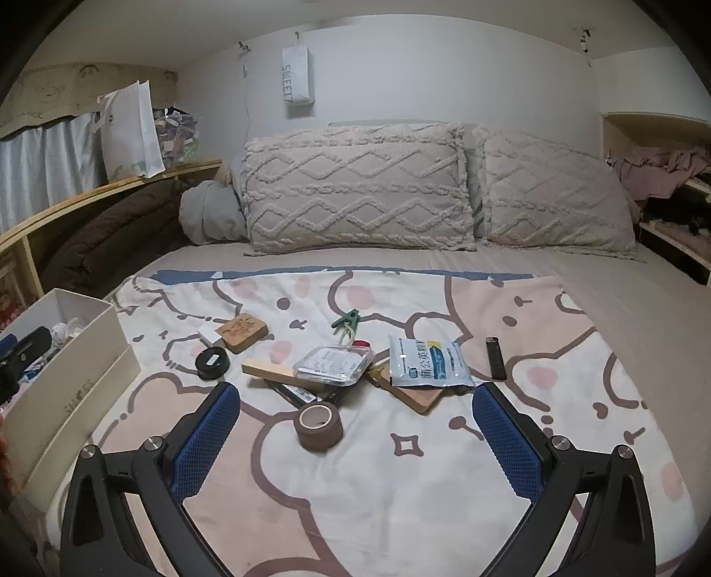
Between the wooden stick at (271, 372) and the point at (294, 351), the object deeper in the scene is the point at (294, 351).
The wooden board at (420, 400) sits 25.3 centimetres from the camera.
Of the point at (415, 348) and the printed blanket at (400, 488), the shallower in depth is the printed blanket at (400, 488).
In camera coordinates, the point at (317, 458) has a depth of 21.0 centimetres.
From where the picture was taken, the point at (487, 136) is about 64.0 centimetres away.
